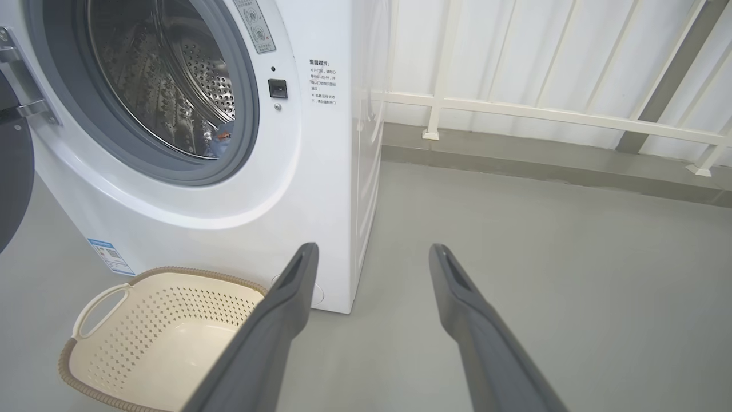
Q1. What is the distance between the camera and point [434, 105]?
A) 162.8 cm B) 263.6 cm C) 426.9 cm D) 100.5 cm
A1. D)

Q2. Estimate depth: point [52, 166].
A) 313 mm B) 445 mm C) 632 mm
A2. B)

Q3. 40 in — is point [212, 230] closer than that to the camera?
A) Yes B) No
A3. A)

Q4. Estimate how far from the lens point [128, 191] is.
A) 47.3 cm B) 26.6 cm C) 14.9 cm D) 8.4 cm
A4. A)

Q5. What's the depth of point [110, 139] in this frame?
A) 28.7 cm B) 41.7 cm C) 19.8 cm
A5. B)

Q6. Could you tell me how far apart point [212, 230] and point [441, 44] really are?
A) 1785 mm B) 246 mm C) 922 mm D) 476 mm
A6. C)

